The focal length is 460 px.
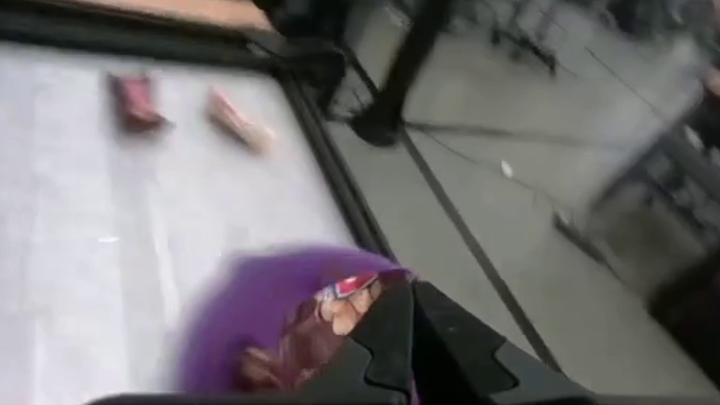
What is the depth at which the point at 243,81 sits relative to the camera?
0.515m

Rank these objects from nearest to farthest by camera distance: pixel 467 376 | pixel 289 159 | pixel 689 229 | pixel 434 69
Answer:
1. pixel 467 376
2. pixel 289 159
3. pixel 689 229
4. pixel 434 69

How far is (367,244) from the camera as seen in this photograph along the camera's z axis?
1.316ft

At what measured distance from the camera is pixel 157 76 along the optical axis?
0.462 m

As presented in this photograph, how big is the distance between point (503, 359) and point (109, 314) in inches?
11.13

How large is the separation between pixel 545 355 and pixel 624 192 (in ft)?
4.780

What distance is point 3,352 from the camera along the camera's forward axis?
24.6cm

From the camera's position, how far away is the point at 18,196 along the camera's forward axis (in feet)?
1.030

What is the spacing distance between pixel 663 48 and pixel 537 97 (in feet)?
5.489

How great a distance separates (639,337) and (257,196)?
6.605 ft

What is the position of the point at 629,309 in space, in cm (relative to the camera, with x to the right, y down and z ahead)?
(119.7, 47.2, 196.7)

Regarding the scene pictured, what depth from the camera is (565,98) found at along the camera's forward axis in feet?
11.614

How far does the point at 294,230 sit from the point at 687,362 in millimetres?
2160

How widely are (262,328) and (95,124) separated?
0.858 feet

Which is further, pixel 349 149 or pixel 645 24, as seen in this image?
pixel 645 24

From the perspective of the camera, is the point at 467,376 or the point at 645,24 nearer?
the point at 467,376

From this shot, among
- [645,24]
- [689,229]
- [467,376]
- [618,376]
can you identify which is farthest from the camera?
[645,24]

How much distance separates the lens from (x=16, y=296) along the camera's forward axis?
26.8 centimetres

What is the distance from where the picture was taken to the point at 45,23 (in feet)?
1.430

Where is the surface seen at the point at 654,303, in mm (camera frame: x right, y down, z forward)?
(1362, 465, 2042)

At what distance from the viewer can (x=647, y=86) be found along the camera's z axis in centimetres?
408.9

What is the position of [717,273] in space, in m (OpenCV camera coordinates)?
(1.479, 0.295, 1.822)

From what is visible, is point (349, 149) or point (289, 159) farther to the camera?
point (349, 149)
